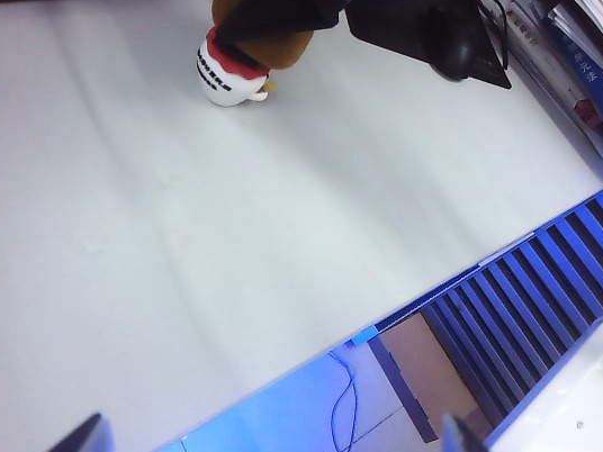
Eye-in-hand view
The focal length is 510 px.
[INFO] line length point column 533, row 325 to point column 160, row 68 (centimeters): 104.4
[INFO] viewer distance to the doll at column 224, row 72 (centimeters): 37.0
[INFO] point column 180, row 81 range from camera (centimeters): 40.2
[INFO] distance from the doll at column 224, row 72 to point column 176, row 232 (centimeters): 12.4
